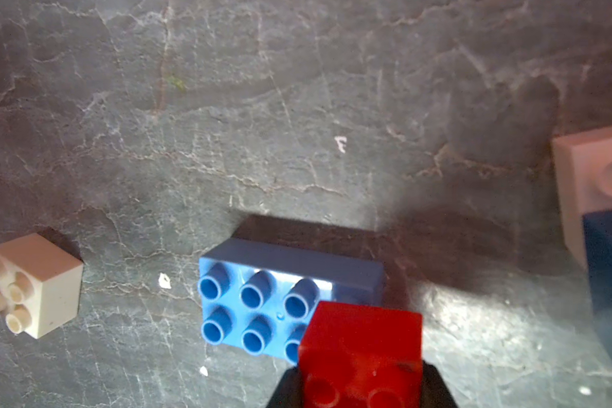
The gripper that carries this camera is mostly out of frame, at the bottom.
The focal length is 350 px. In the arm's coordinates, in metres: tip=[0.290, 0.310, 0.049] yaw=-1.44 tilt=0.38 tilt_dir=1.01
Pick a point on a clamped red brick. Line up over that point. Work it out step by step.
Clamped red brick: pixel (361, 345)
Where the gripper would land: (353, 391)
Gap right in the image ≈ 0.003 m
Gap up in the image ≈ 0.014 m
Image right, in the arm's axes = (cos(yaw), sin(yaw)) = (cos(-1.44), sin(-1.44)) = (0.130, -0.991)
Image up, in the arm's axes = (-sin(yaw), cos(yaw)) = (0.991, 0.130)
Move = gap right × image right + gap up × image up = 0.003 × (0.130, -0.991) + 0.014 × (0.991, 0.130) = (0.014, -0.001) m
Target = tip + move = (0.290, 0.310) + (0.014, -0.001) = (0.304, 0.309) m
Distance to move = √(0.014² + (-0.001)²) = 0.014 m
Lined up before the move (within 0.02 m)? 0.014 < 0.02, so yes
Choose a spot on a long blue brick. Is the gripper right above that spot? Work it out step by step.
Long blue brick: pixel (259, 297)
Where the gripper would land: (353, 391)
Gap right in the image ≈ -0.037 m
Gap up in the image ≈ 0.013 m
Image right, in the arm's axes = (cos(yaw), sin(yaw)) = (cos(-1.44), sin(-1.44)) = (0.130, -0.991)
Image up, in the arm's axes = (-sin(yaw), cos(yaw)) = (0.991, 0.130)
Move = gap right × image right + gap up × image up = -0.037 × (0.130, -0.991) + 0.013 × (0.991, 0.130) = (0.008, 0.038) m
Target = tip + move = (0.290, 0.310) + (0.008, 0.038) = (0.298, 0.348) m
Distance to move = √(0.008² + 0.038²) = 0.039 m
Lined up (within 0.02 m)? 0.039 ≥ 0.02, so no
